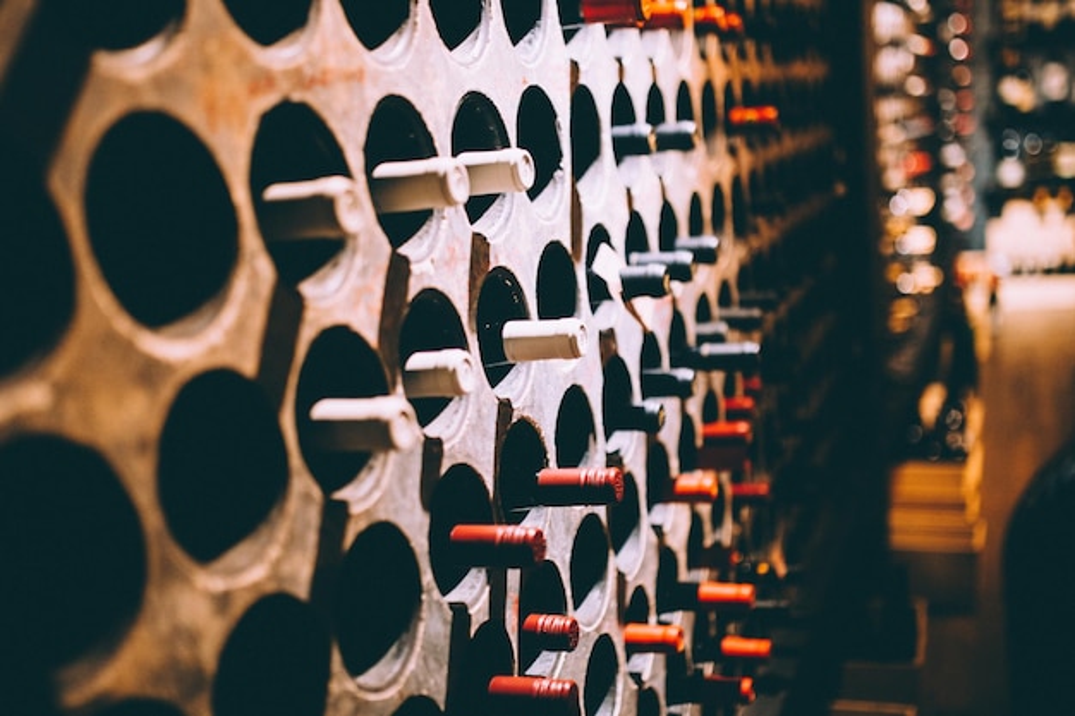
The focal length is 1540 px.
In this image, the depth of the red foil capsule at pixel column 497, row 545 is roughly 90.5 centimetres.
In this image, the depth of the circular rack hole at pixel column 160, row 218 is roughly 72.6 centimetres.
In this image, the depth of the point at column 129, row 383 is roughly 66.6 centimetres.
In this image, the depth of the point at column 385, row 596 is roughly 89.4 centimetres.
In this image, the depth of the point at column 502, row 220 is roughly 101.9 centimetres.
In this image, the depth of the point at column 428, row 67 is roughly 91.4 centimetres.
